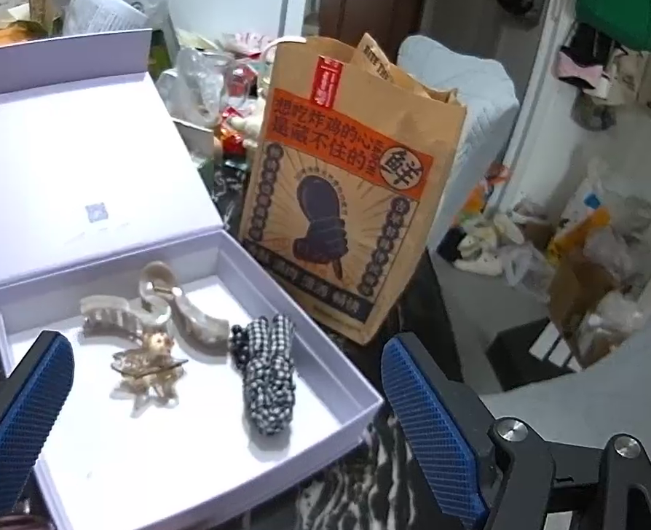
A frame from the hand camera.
Prompt: How far away does the open box @ (365, 403) sit from the point where this was shot?
Response: around 31.4 centimetres

Prompt: Please verify whether the lens is less than 80 centimetres from pixel (389, 65).
Response: yes

Prompt: Does pixel (580, 299) fall at a range of less than 67 centimetres from the camera?
Response: no

Prompt: How far back is pixel (384, 272) relative to pixel (505, 485), as seen by the camera?
Response: around 29.5 centimetres

Prompt: Which is closer to the camera if you compare pixel (513, 323) and pixel (403, 172)?
Response: pixel (403, 172)

Prompt: Based on this photo, what's the distance between pixel (505, 485) and the open box @ (365, 403)?
Response: around 24.8 centimetres

